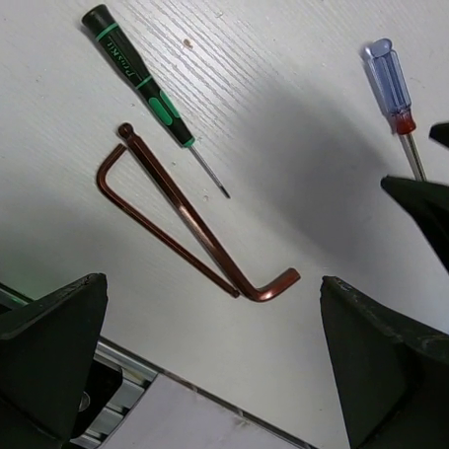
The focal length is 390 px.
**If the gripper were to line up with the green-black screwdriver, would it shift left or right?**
Left.

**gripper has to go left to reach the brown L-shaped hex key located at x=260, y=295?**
No.

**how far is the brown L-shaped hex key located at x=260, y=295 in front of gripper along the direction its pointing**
85 mm.

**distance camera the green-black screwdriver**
226 mm.

